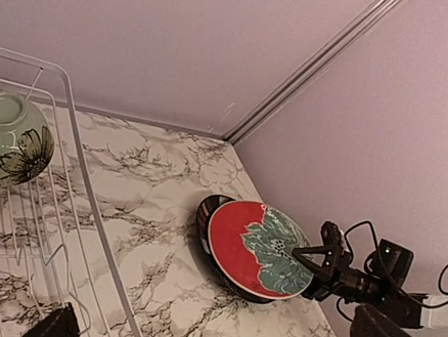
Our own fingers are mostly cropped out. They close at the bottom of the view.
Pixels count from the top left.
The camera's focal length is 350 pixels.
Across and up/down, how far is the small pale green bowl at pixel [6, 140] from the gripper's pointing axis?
21.2 centimetres to the left, 3.5 centimetres down
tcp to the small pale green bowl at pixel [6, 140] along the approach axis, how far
22.7 centimetres
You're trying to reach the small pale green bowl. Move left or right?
left
